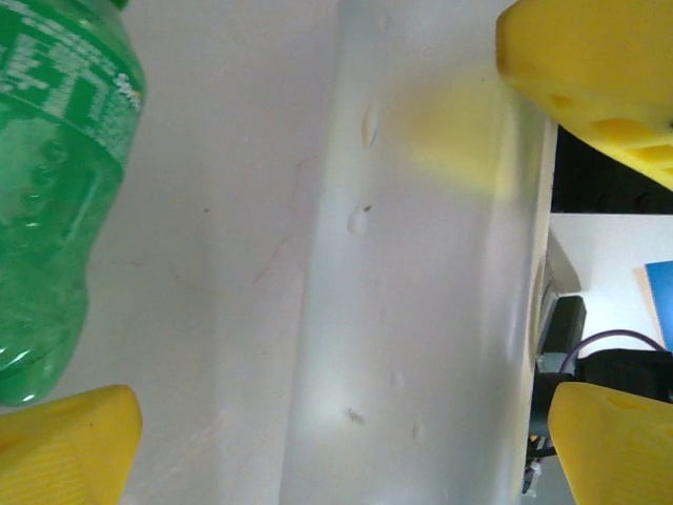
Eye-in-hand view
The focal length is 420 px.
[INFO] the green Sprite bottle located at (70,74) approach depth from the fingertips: 5cm.
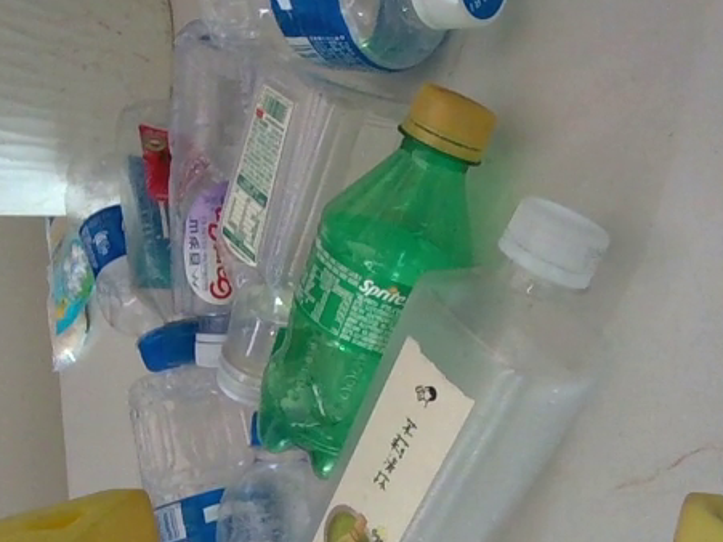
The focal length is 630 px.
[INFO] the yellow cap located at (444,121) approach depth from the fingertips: 15cm.
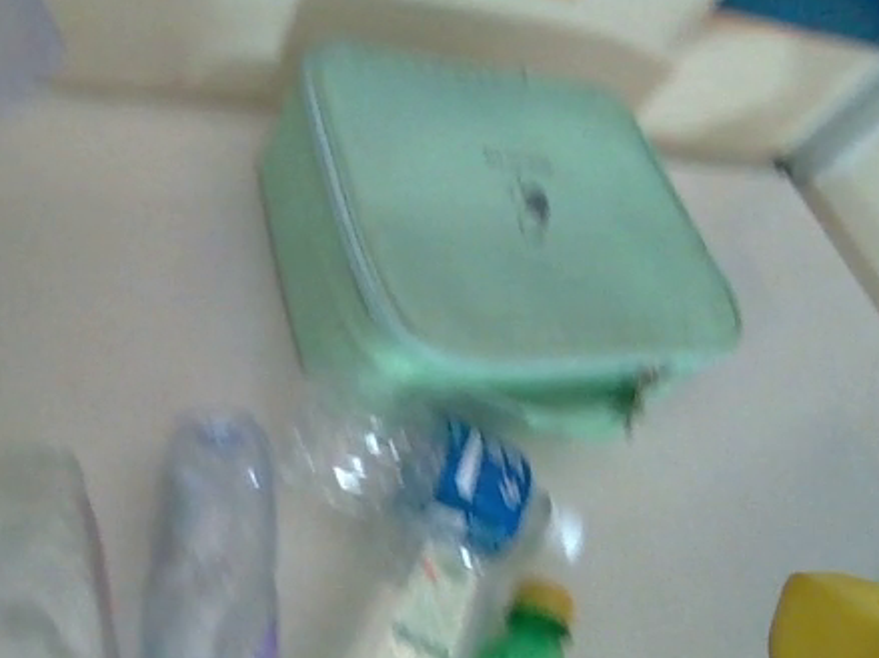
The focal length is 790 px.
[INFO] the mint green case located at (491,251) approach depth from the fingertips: 33cm.
